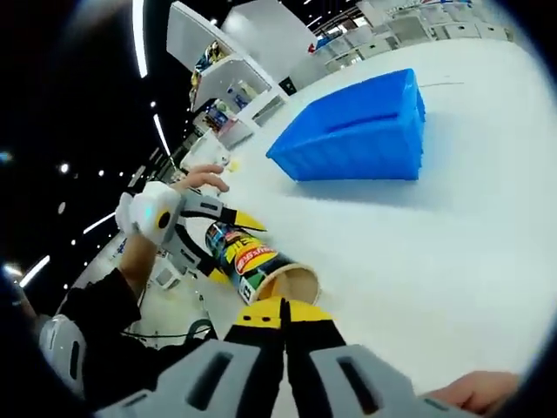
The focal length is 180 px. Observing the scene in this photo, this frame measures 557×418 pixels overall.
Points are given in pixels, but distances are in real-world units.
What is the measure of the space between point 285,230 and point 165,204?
16.9 cm

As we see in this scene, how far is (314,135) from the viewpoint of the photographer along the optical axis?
1.118 feet

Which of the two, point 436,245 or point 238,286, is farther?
point 238,286

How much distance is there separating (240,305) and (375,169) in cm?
24.5

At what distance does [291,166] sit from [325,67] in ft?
8.89

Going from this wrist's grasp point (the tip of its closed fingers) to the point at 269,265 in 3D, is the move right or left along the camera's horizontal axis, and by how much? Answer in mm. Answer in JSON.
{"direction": "left", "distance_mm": 26}

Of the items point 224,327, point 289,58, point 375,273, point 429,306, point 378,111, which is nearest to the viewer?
point 429,306

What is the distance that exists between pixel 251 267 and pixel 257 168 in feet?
1.43

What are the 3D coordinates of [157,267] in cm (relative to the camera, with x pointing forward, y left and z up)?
(127.5, 115.5, -51.8)

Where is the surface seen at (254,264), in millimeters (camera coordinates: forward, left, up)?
(152, 29, -47)

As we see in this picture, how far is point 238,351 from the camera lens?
0.05 metres

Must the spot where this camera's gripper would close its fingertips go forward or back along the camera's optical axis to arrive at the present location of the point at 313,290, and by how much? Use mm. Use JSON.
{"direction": "forward", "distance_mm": 31}

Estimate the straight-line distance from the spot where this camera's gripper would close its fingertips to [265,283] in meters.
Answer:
0.03

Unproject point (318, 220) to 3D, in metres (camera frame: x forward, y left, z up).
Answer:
(0.230, -0.040, -0.014)

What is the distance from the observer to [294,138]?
0.31 metres

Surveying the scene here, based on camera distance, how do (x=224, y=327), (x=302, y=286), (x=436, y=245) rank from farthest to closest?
(x=224, y=327) → (x=302, y=286) → (x=436, y=245)

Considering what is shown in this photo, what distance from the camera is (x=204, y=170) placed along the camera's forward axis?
11.41 inches

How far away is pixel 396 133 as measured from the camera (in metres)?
0.13

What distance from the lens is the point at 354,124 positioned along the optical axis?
0.31m

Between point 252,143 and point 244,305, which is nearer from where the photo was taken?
point 244,305

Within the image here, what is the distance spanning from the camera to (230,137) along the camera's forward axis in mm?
1247

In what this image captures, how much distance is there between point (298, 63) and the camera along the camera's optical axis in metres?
2.10

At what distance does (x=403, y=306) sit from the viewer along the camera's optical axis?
0.342ft

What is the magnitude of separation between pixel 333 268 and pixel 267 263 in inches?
2.72

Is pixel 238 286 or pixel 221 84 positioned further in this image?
pixel 221 84

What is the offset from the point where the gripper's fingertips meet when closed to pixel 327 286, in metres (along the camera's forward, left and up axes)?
(0.036, -0.028, -0.019)

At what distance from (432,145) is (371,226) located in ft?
0.44
